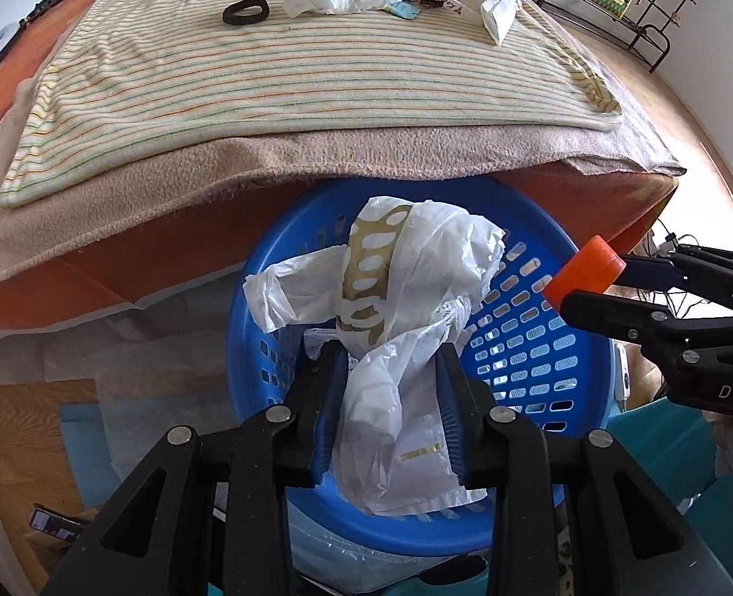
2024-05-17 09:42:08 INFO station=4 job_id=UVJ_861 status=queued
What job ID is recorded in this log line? The job ID is UVJ_861.
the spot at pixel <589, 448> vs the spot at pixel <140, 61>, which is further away The spot at pixel <140, 61> is the farther one.
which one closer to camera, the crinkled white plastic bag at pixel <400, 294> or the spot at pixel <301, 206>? That's the crinkled white plastic bag at pixel <400, 294>.
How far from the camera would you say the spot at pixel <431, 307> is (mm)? It's 110 mm away.
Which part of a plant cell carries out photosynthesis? The chloroplast
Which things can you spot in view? I can see a blue basket, a white plastic bag with gold markings, black gripper arms, an orange object, a striped cloth, a beige towel and a black ring-shaped item.
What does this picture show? It shows a black gripper with its jaws around a crumpled white plastic bag over a blue basket, beside a cloth-covered surface.
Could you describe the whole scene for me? A black gripper reaches over a blue plastic basket with slotted holes, with a crumpled white plastic bag between its jaws. Behind the basket is a surface draped with a striped cloth over a beige towel and an orange-brown cover. At the right, another black gripper-like tool is next to an orange object.
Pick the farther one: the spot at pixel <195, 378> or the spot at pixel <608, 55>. The spot at pixel <608, 55> is further.
